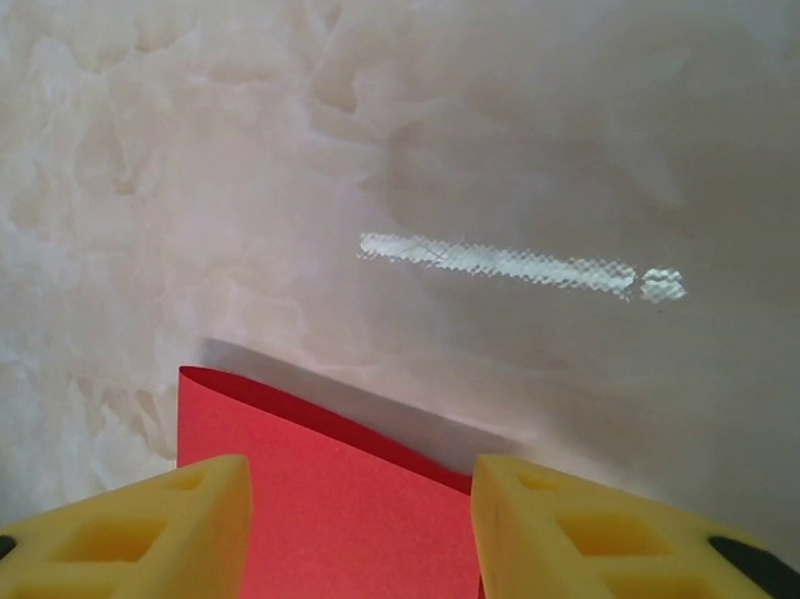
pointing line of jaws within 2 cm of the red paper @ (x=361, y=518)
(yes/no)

No

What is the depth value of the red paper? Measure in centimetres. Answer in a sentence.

The camera sees the red paper at a depth of 12.7 cm.

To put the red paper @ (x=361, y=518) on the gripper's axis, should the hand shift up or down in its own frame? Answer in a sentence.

In the tool frame, the vertical direction toward the red paper @ (x=361, y=518) is down.

